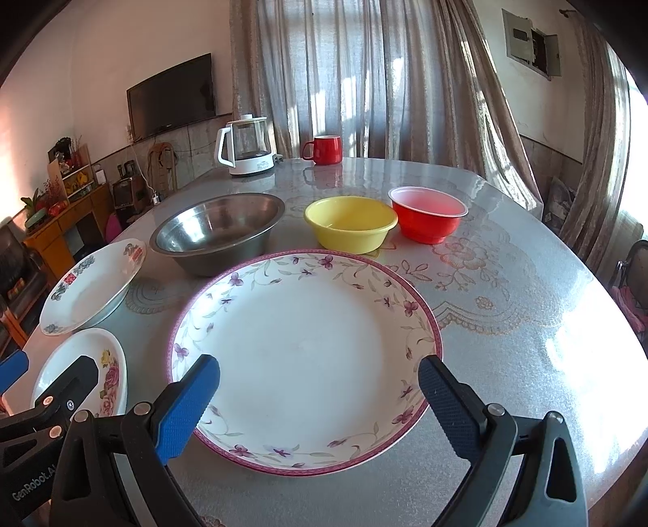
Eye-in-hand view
Operator: Tell me the distance from the viewpoint to point 284,320.
[a] 773 millimeters [b] 403 millimeters [c] 109 millimeters [d] 210 millimeters
Robot: d
Operator: Point 299,300 and point 212,412: which of them is farther from the lens?
[a] point 299,300 [b] point 212,412
Robot: a
Operator: Measure point 287,240 to point 284,320, straight line.
[a] 99 millimeters [b] 64 millimeters [c] 154 millimeters [d] 238 millimeters
Robot: c
Operator: Who's closer to the camera, point 287,240 or point 211,378?
[a] point 211,378 [b] point 287,240
Robot: a
Operator: I need the actual distance from point 299,300 to point 225,282, not the on-screen one.
[a] 72 millimeters [b] 132 millimeters [c] 242 millimeters
Robot: a
Operator: Compare the depth of point 506,147 and point 225,282; which is closer to the camera?
[a] point 225,282 [b] point 506,147
Robot: a
Operator: What is the Euclidean distance between point 211,378 and point 506,147?
[a] 4422 millimeters [b] 2093 millimeters
Robot: b
